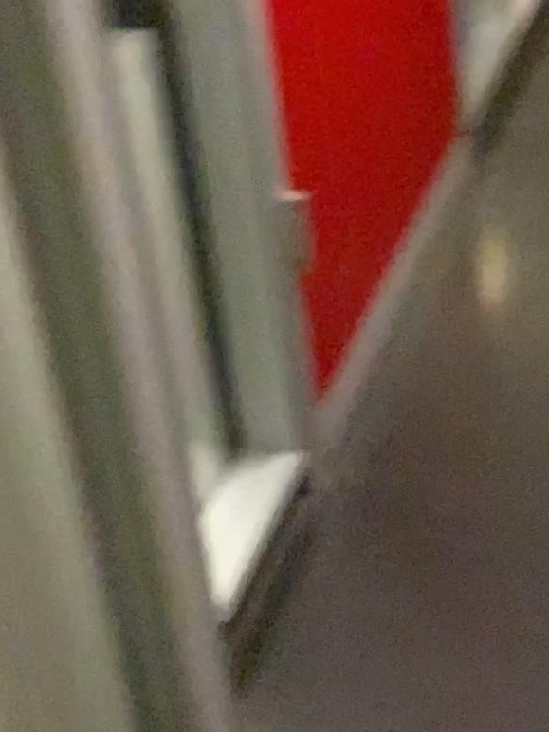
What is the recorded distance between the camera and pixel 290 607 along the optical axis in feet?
6.96

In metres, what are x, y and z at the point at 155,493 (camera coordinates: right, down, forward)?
(-0.11, 0.12, 1.49)

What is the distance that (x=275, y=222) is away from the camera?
204cm

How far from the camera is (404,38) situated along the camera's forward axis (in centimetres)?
236

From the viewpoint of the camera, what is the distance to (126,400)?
4.70 ft

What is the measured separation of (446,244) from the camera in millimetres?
2848

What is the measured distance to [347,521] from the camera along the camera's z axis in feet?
7.42

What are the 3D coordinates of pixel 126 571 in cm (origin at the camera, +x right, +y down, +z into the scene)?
(-15, 21, 161)

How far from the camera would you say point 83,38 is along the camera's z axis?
3.98ft

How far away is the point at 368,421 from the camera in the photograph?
7.95 feet

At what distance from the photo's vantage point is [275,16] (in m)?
1.90

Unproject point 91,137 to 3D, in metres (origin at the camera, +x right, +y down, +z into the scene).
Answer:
(-0.15, -0.19, 1.26)
